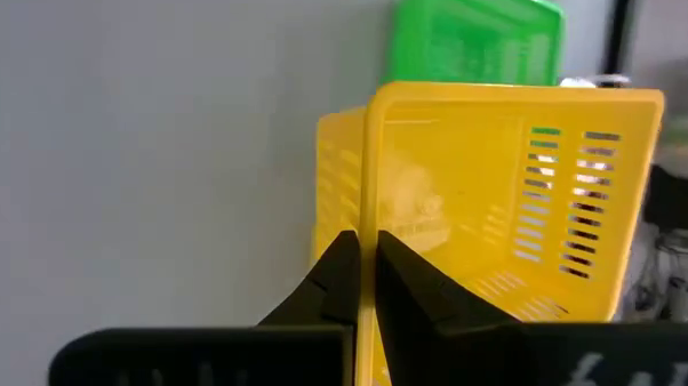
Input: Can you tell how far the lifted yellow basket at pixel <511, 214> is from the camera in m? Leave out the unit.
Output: 0.213
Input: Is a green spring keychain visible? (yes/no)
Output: No.
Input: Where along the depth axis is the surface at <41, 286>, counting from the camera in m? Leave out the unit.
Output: 0.212
